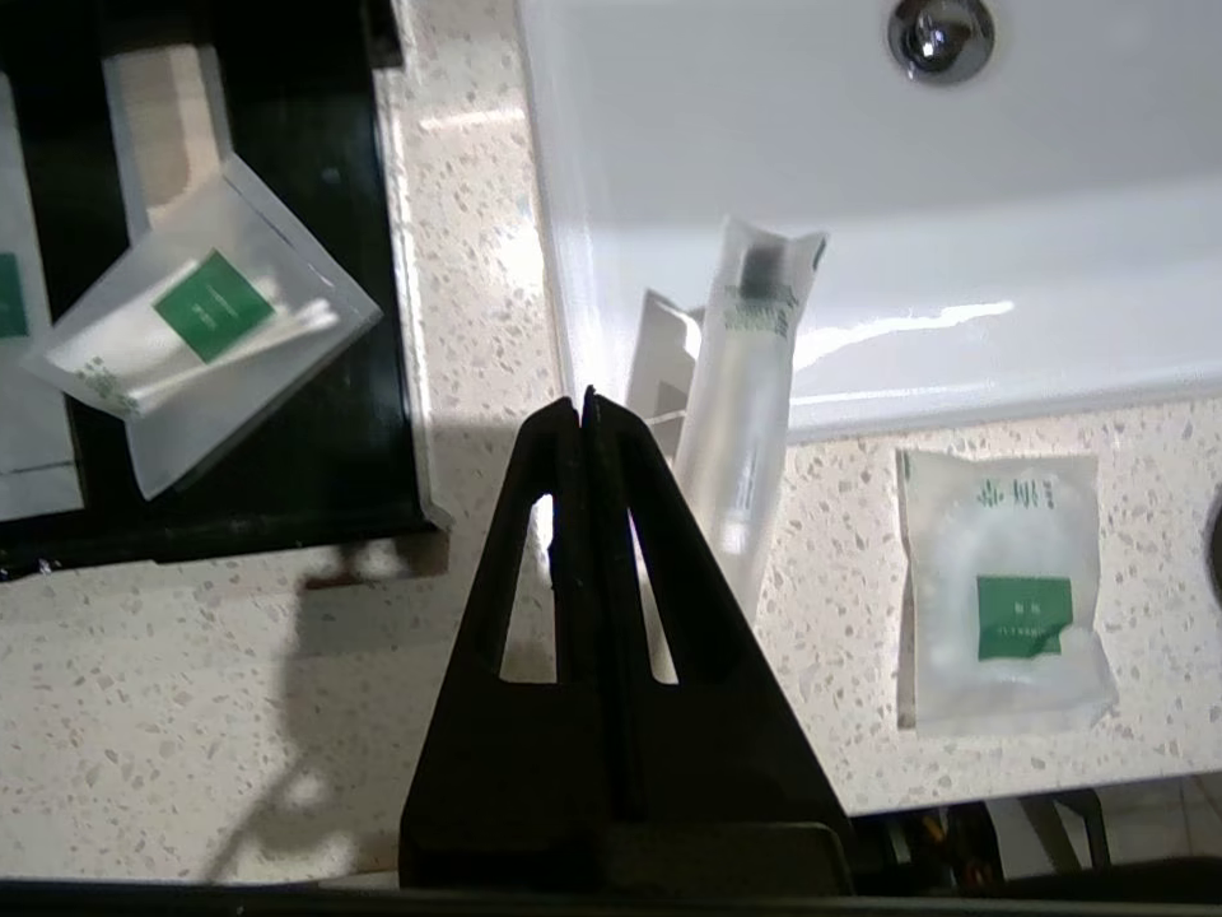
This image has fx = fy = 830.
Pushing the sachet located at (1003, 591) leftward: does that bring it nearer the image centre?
yes
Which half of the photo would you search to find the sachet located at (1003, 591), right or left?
right
